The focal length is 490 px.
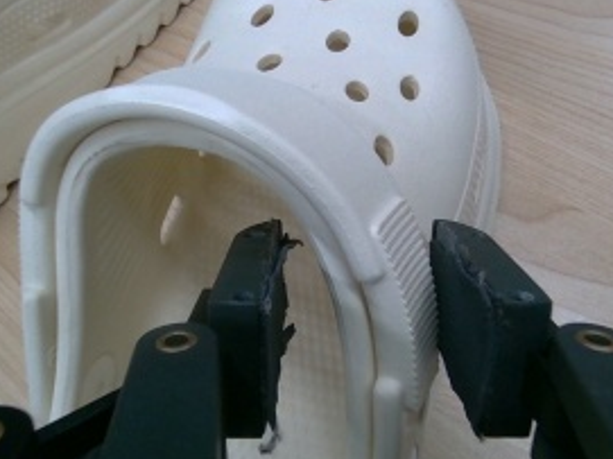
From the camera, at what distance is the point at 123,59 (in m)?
0.239

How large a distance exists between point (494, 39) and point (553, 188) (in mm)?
73

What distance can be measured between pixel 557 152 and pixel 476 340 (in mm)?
132

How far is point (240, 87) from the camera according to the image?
0.263 ft

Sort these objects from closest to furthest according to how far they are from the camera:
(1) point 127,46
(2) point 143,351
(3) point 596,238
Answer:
(2) point 143,351
(3) point 596,238
(1) point 127,46

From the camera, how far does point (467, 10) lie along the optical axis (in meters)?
0.215

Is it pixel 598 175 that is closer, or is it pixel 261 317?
pixel 261 317

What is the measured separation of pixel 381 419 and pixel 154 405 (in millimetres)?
41

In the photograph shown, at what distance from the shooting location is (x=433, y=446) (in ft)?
0.489

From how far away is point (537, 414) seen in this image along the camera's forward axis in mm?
71

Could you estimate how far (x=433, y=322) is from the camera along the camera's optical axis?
0.287ft

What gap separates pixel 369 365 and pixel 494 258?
0.090ft

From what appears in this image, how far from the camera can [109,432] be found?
5.4cm

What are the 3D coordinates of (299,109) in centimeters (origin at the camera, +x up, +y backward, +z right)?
(2.0, -8.0, -0.1)

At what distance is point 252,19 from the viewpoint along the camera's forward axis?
0.442 ft

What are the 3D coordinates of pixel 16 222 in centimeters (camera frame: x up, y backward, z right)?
(0.3, -21.6, -12.6)

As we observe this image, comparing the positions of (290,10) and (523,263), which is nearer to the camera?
(290,10)

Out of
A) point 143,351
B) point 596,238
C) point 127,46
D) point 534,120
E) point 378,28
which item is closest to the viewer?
point 143,351

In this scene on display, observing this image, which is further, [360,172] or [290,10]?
[290,10]

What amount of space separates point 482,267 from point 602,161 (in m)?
0.129

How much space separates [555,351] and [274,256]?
0.047m

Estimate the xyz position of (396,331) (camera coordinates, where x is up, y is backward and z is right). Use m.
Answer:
(-0.017, -0.080, 0.015)

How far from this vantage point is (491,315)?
0.232 feet
